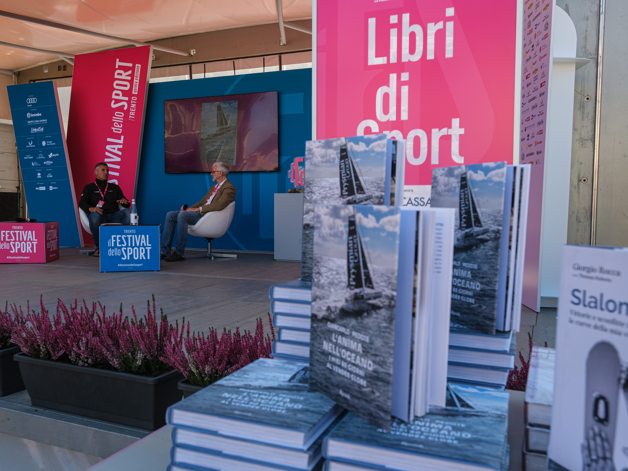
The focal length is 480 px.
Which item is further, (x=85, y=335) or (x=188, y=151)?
(x=188, y=151)

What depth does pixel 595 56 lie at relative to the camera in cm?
342

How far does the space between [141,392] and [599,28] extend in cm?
377

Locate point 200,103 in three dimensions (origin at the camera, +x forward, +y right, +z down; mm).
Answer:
(7513, -1770, -2059)

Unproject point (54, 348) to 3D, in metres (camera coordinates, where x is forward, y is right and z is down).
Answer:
(1.47, -0.79, 0.34)

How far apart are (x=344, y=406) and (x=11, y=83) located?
13.5m

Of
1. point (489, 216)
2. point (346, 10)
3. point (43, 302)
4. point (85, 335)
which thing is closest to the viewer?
point (489, 216)

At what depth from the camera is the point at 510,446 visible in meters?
0.66

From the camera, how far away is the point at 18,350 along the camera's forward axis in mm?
1660

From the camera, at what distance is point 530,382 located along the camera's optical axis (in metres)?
0.68

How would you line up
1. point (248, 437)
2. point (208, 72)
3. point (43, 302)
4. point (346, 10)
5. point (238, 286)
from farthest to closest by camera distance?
point (208, 72) > point (238, 286) > point (43, 302) > point (346, 10) > point (248, 437)

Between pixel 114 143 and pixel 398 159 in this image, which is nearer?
pixel 398 159

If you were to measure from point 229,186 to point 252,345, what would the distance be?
478 cm

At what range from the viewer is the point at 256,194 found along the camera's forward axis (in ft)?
23.9

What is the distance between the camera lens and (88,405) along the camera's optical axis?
1.41 meters

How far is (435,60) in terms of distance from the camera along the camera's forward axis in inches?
81.1

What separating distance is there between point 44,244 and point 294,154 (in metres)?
3.43

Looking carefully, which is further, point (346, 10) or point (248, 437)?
point (346, 10)

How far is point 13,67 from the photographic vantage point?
433 inches

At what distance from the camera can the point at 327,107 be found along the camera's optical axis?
7.39ft

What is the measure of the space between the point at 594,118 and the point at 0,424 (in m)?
3.83

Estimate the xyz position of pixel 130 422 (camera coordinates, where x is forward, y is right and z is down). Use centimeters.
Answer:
(135, -51, 52)

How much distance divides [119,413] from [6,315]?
702mm
